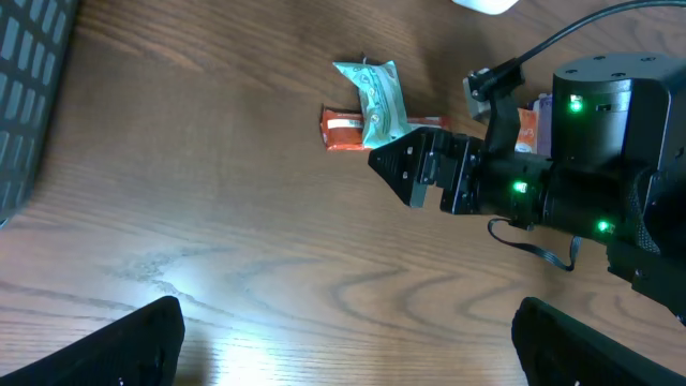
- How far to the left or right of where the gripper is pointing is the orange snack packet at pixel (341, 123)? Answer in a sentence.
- Seen from the wrist camera, the orange snack packet at pixel (341, 123) is offset from the fingertips by 0.5 centimeters left.
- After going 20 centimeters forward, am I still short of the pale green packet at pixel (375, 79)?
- yes
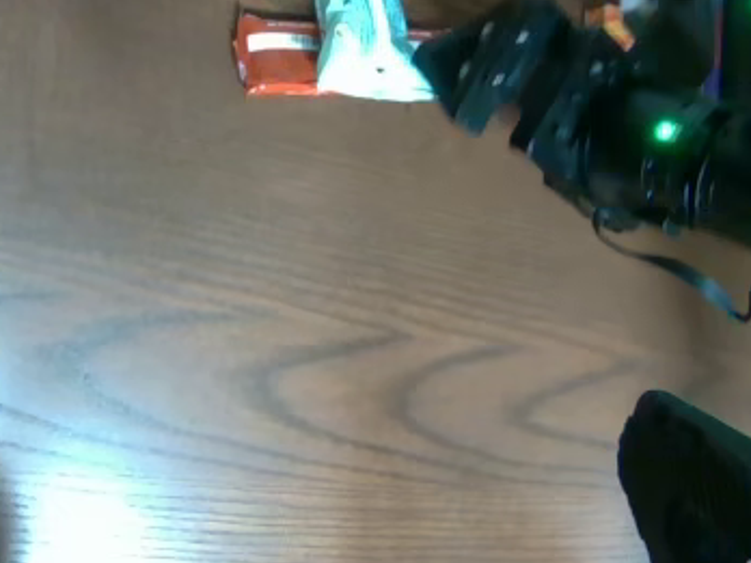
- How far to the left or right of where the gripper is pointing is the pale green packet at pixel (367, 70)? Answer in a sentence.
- Seen from the wrist camera, the pale green packet at pixel (367, 70) is offset from the fingertips by 4.5 centimeters right.
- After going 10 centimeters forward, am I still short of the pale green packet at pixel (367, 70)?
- yes
